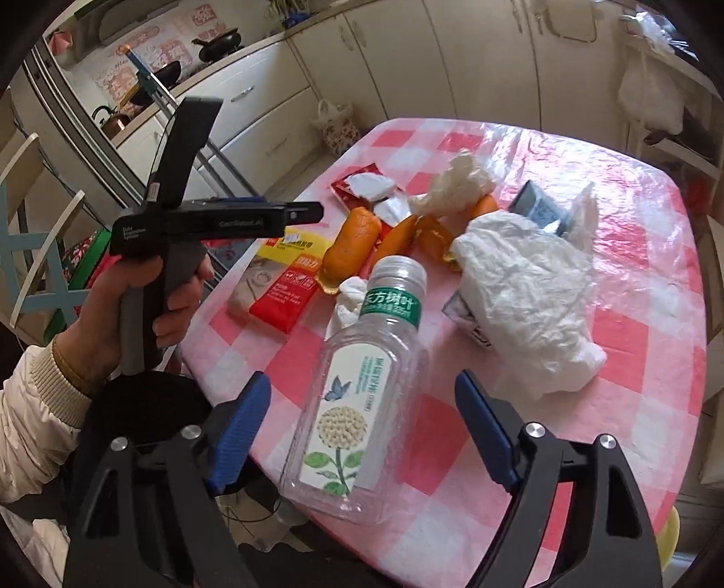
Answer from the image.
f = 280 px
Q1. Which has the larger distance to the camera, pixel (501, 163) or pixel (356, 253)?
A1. Pixel (501, 163)

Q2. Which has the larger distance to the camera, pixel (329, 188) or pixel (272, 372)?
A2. Pixel (329, 188)

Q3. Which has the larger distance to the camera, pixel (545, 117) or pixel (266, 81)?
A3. Pixel (266, 81)

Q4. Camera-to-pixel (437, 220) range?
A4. Approximately 22.6 cm

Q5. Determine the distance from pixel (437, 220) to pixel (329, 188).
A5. Approximately 17.9 cm

